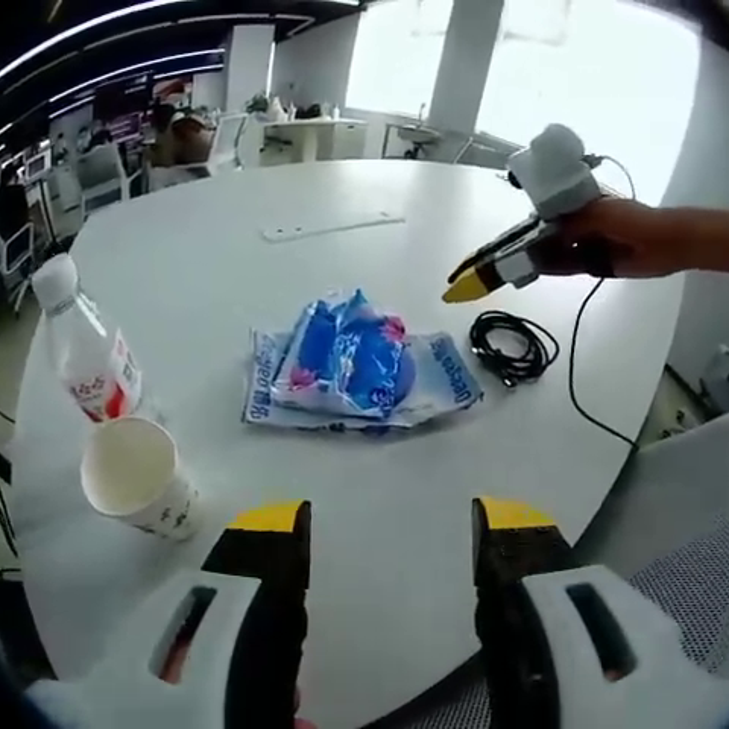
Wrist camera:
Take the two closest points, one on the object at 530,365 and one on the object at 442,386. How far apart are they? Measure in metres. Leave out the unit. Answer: 0.033
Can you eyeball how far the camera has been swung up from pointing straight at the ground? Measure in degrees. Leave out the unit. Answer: 43
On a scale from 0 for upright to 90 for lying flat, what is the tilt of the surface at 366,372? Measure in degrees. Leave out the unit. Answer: 86
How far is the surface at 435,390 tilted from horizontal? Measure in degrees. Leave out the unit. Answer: 17
